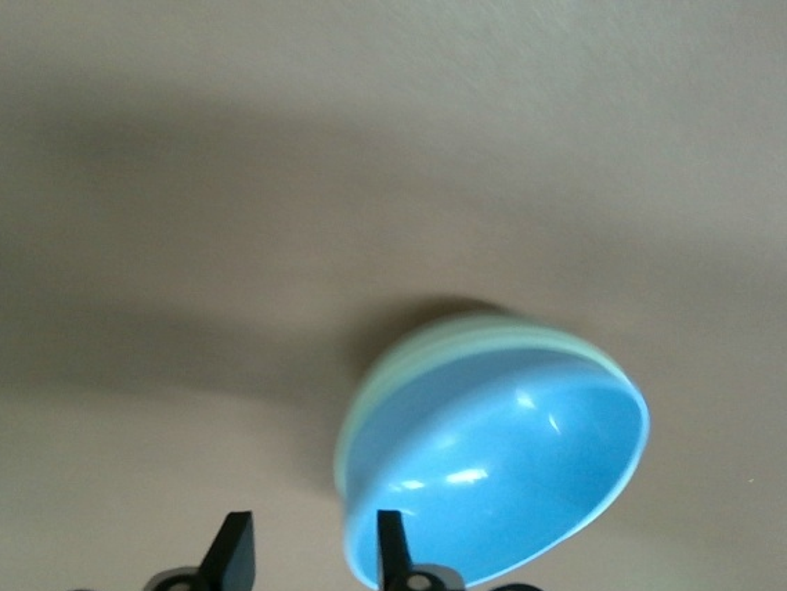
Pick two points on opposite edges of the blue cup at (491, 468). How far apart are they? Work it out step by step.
Physical size ≈ 12.7 cm
Edge pixels: (487, 313), (495, 575)
Apparent size = sqrt((495 - 487)^2 + (575 - 313)^2) = 262 px
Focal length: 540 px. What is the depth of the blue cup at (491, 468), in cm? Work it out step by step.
Distance from the camera = focal length * physical size / apparent size = 540 * 12.7 / 262 = 26.2 cm
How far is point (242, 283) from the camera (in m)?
0.247
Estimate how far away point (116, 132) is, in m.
0.212
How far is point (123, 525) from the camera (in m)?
0.319
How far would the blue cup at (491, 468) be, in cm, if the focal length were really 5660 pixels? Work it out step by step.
Distance from the camera = focal length * physical size / apparent size = 5660 * 12.7 / 262 = 274.4 cm
